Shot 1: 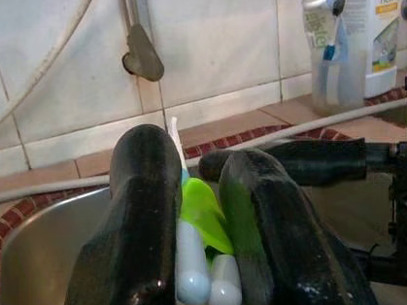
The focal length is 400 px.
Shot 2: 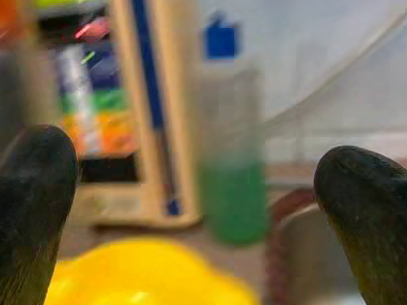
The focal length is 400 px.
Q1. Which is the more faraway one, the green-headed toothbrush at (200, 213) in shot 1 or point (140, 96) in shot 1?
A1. Point (140, 96) in shot 1 is more distant.

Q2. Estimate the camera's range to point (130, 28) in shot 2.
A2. About 31.1 cm from the camera.

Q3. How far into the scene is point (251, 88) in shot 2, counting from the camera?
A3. 32.4 cm or so.

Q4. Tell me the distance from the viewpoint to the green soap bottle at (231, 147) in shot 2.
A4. Around 33.4 cm.

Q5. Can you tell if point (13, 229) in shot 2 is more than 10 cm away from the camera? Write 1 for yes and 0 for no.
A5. 0

